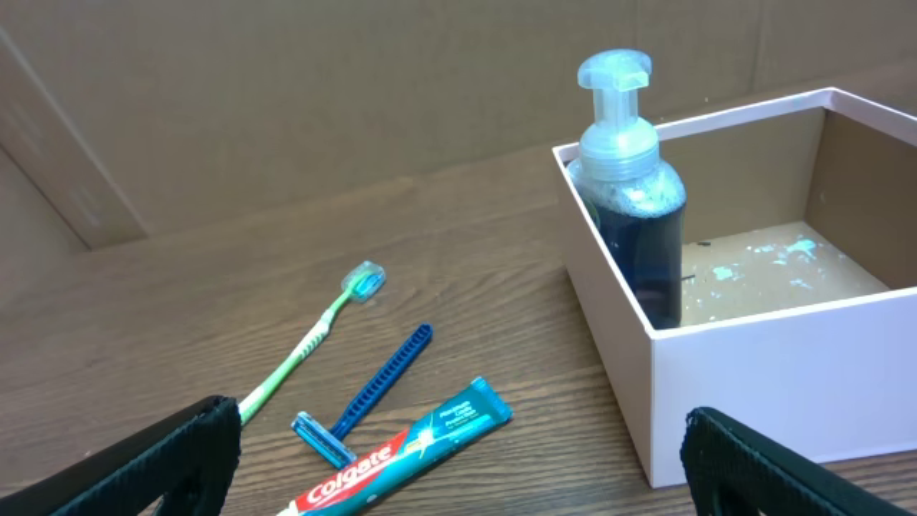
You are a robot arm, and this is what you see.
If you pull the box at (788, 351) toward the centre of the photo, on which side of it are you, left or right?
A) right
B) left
B) left
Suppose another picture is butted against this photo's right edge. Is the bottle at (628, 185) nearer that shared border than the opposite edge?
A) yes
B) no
A) yes
